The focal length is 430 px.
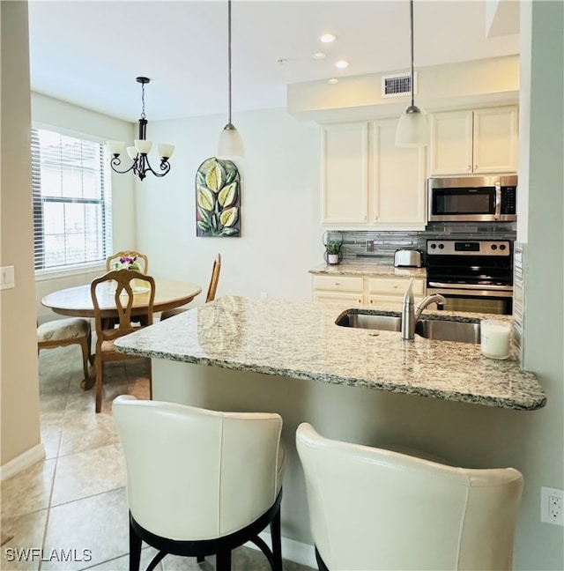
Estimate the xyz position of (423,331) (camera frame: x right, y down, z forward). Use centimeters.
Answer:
(70, 23, 214)

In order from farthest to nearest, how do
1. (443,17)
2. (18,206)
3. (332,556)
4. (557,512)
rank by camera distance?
(443,17) → (18,206) → (557,512) → (332,556)

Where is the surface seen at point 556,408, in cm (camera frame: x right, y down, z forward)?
(88, 39, 138)

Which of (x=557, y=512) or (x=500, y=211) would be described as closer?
(x=557, y=512)

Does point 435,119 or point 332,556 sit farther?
point 435,119

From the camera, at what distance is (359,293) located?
4027mm

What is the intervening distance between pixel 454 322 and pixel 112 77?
3653mm

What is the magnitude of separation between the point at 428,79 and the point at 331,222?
1494 mm

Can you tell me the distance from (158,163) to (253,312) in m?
4.20

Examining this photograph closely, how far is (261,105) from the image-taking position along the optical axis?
15.9ft

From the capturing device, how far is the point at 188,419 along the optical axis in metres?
1.22

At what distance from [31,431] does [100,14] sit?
2.62 m

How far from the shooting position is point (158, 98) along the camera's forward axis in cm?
457

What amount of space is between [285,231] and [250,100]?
1.47 meters

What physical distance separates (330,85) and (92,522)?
373 cm

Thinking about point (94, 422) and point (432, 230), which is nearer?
point (94, 422)

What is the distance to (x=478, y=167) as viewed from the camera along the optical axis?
148 inches

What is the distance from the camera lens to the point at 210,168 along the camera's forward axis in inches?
211

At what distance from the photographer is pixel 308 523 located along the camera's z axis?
1768 millimetres

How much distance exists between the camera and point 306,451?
1.08m

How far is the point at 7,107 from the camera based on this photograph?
228 cm

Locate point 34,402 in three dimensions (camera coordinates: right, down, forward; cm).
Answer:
(-145, 68, 252)

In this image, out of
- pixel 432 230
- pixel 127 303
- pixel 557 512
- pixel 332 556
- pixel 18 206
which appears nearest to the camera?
pixel 332 556
